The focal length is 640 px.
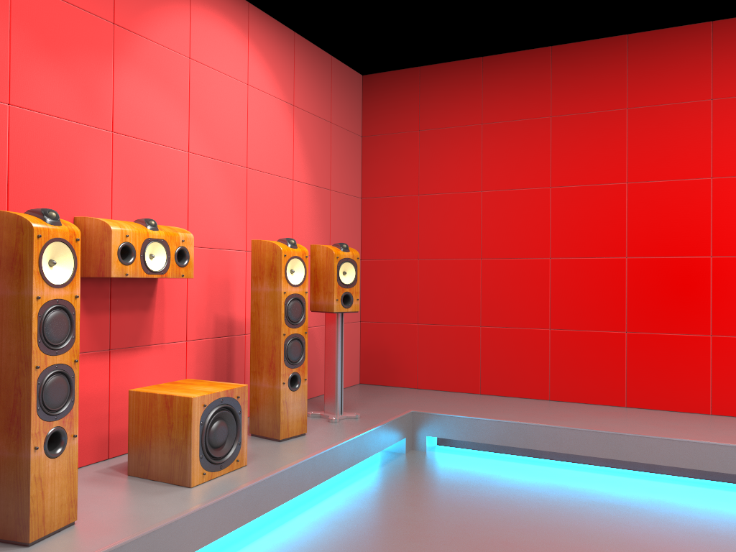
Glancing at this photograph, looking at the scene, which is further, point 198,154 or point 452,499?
point 198,154

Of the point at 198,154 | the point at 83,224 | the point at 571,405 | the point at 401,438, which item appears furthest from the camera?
the point at 571,405

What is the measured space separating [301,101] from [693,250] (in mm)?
2751

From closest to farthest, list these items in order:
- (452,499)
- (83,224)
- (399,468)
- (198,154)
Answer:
(83,224) → (452,499) → (198,154) → (399,468)

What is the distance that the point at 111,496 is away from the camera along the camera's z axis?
242 centimetres

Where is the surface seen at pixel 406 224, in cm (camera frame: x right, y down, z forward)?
(30, -40, 498)

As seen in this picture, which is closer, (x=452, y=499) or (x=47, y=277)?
(x=47, y=277)

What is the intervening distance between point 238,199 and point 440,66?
2.08 metres

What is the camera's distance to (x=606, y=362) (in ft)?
14.1

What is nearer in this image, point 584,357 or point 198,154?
point 198,154

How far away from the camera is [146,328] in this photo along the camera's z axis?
3119 millimetres

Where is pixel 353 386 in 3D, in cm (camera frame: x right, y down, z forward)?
(-12, 87, 502)

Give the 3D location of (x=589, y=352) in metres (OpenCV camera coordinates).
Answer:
(1.52, 0.52, 4.36)

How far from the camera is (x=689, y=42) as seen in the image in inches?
162

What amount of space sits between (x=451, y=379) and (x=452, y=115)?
1998 mm

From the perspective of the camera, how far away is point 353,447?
11.0ft

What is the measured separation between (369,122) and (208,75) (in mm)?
1855

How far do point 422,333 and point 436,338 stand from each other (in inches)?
4.8

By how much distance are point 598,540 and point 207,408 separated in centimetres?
171

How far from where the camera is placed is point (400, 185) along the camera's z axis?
16.4 feet

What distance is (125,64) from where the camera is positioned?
2994 millimetres

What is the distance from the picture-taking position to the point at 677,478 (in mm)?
3528

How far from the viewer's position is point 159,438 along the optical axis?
2.60 metres
